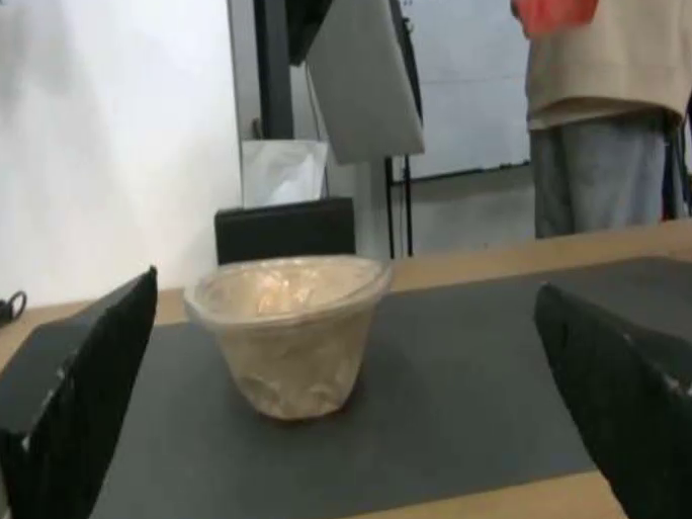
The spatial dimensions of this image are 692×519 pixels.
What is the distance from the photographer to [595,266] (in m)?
0.664

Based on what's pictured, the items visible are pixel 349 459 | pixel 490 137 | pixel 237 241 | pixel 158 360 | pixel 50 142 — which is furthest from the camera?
pixel 490 137

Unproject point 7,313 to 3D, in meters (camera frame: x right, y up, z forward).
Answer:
(-0.494, -0.058, 0.670)

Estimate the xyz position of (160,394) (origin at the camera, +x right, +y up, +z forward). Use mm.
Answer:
(-155, -84, 393)

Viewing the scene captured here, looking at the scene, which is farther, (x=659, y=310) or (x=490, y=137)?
(x=490, y=137)

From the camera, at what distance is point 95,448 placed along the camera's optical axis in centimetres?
9.2

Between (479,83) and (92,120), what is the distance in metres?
2.339

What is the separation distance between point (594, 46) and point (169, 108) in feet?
3.051

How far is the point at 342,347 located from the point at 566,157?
1138mm

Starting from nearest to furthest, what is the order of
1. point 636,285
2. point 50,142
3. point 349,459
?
point 349,459, point 636,285, point 50,142

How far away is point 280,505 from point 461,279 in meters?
0.453

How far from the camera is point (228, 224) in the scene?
66.7cm

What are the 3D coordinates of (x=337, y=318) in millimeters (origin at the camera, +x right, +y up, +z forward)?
(-5, -25, 278)

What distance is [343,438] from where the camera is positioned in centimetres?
31.0

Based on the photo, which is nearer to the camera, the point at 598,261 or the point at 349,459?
the point at 349,459

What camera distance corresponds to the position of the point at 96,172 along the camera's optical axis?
781 mm

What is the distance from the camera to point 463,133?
9.098 feet

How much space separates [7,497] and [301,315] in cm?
20.0

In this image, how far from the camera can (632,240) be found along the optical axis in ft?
2.618

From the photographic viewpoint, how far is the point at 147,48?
0.784 meters

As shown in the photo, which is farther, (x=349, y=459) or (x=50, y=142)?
(x=50, y=142)

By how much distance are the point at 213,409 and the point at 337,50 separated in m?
1.688

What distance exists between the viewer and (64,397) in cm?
8.2
